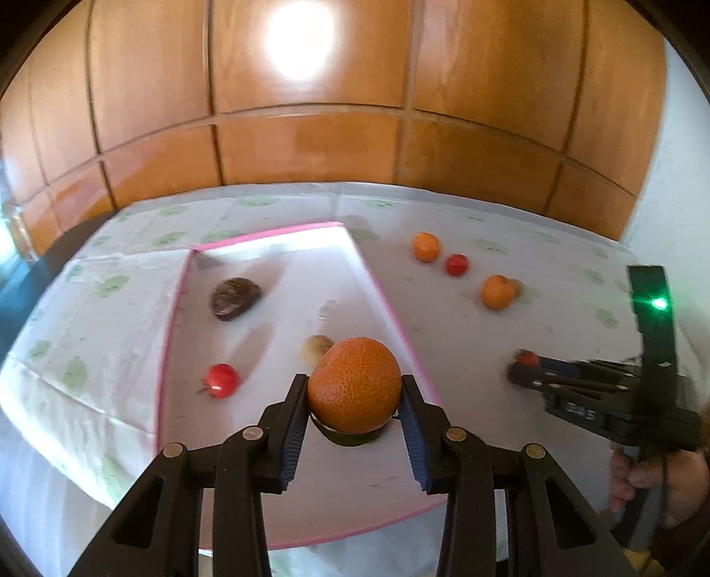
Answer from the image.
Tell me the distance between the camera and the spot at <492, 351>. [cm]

About 23.9 centimetres.

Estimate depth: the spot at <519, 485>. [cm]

5.4 centimetres from the camera.

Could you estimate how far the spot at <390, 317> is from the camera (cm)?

21.9 centimetres or so.

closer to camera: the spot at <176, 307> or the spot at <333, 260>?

The spot at <176, 307>.

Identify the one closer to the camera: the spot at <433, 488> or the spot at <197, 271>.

The spot at <433, 488>, by the look of it.

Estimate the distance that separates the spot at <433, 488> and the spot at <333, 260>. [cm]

About 27.6 centimetres.

